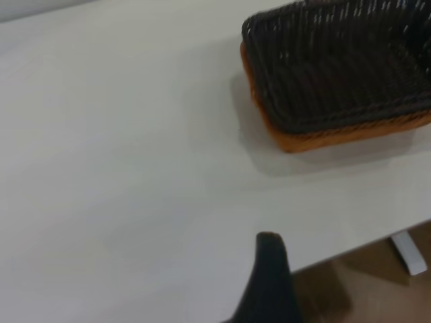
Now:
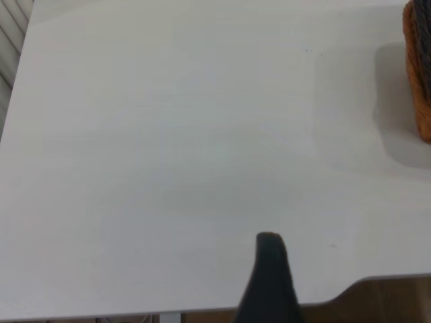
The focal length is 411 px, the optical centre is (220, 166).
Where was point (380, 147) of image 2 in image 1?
[251, 166]
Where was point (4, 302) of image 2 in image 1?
out of view
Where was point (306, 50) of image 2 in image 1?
[170, 91]
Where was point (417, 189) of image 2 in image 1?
[287, 195]
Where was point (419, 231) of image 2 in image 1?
[296, 231]
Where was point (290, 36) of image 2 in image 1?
[153, 80]
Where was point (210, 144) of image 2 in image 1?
[101, 200]
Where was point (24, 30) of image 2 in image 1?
out of view
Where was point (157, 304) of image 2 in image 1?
out of view
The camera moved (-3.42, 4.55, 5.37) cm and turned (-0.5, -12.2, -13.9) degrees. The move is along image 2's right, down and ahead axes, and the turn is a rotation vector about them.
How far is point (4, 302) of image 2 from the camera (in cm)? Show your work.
In image 1: out of view, so can't triangulate
Depth ≈ 46.8 cm
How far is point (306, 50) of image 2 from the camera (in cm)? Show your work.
In image 1: (170, 91)
Lens distortion: small
Corrected for the turn = (170, 91) rotated by (0.5, 12.2, 13.9) degrees = (277, 88)
Disparity in y = 88 - 50 = 38 px
Pixels from centre = 88 - 166 = -78 px
Depth = (focal length · move down - pixels from centre · move ahead) / disparity = (411 · 4.55 - (-78) · 5.37) / 38 = (1870.05 - (-418.86)) / 38 = 2288.91 / 38 = 60.2 cm
